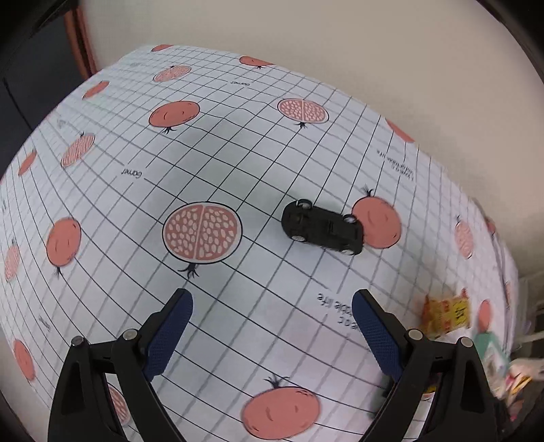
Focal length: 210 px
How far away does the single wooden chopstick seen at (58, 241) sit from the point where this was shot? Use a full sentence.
I don't see any single wooden chopstick in this image.
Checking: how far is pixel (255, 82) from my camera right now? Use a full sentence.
The camera is separated from pixel (255, 82) by 27.4 cm.
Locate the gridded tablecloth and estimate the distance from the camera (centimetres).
(238, 163), 21.3 cm
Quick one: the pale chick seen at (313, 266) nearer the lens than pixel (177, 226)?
I can't spot any pale chick.
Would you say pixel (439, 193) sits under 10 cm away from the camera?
Nope.
